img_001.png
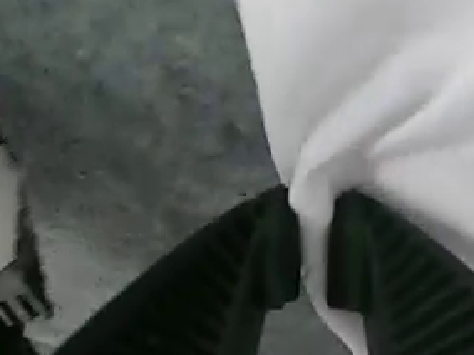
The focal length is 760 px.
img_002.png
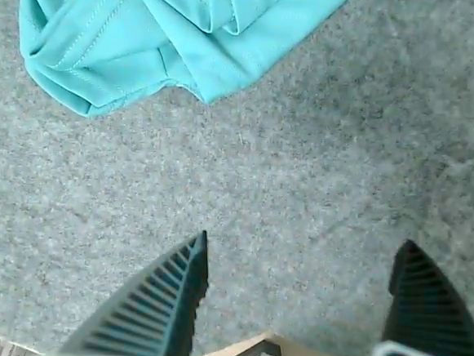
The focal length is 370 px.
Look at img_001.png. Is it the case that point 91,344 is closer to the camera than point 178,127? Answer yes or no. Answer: Yes.
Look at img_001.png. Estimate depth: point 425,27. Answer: Approximately 111 mm.
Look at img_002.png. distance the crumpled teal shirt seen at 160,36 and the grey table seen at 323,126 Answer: Approximately 90 mm.
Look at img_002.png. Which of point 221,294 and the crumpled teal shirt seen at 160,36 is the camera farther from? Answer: Point 221,294.
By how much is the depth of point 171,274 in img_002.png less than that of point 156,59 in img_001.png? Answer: 48 mm.
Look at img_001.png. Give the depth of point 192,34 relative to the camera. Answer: Approximately 143 mm.
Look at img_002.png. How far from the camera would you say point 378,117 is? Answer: Approximately 189 mm.
